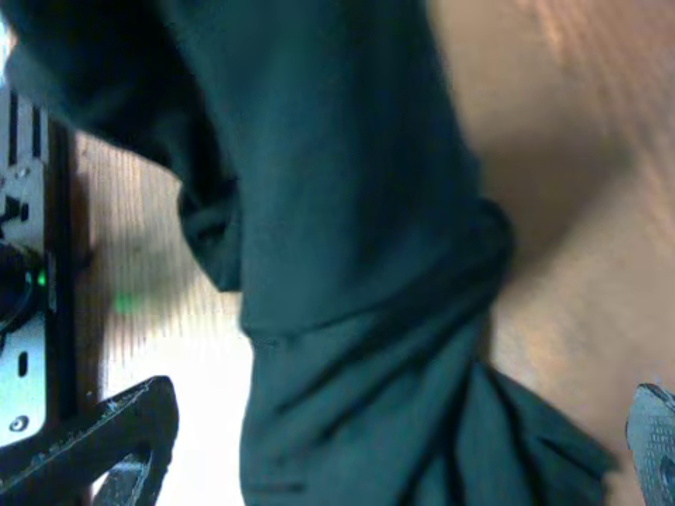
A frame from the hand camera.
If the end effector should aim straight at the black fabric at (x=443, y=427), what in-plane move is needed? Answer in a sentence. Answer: Jog 0.8 inches to the right and 4.3 inches down.
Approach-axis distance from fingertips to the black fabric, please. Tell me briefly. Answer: 4.1 inches or so.
